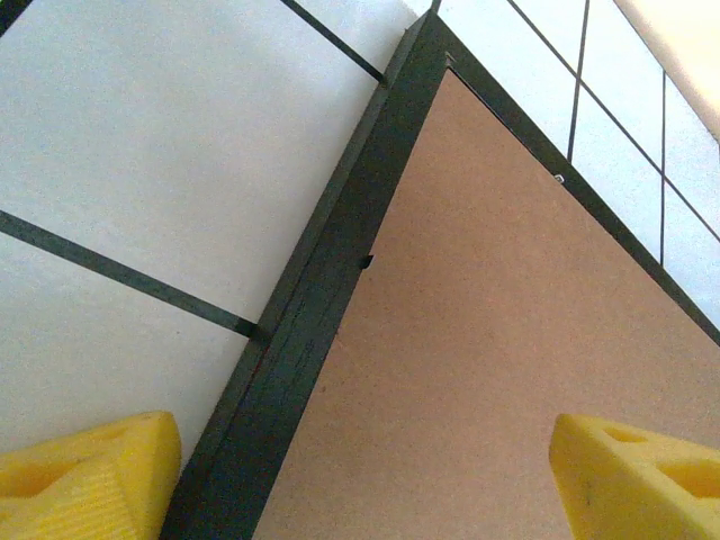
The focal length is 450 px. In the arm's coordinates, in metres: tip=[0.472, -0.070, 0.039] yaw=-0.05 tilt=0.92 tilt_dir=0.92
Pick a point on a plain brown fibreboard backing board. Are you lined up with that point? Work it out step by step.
Plain brown fibreboard backing board: at (501, 315)
Going straight down, the gripper lands at: (309, 427)
Gap right in the picture ≈ 0.081 m
Gap up in the picture ≈ 0.036 m
Picture right, in the arm's axes = (cos(yaw), sin(yaw)) = (cos(-0.05), sin(-0.05)) = (0.999, -0.050)
Picture up, in the arm's axes = (-sin(yaw), cos(yaw)) = (0.050, 0.999)
Move = gap right · picture right + gap up · picture up = 0.081 · (0.999, -0.050) + 0.036 · (0.050, 0.999) = (0.083, 0.032) m
Goal = tip + move = (0.472, -0.070) + (0.083, 0.032) = (0.555, -0.038) m
Distance to move = √(0.083² + 0.032²) = 0.089 m
Lined up (within 0.02 m)? 0.089 ≥ 0.02, so no
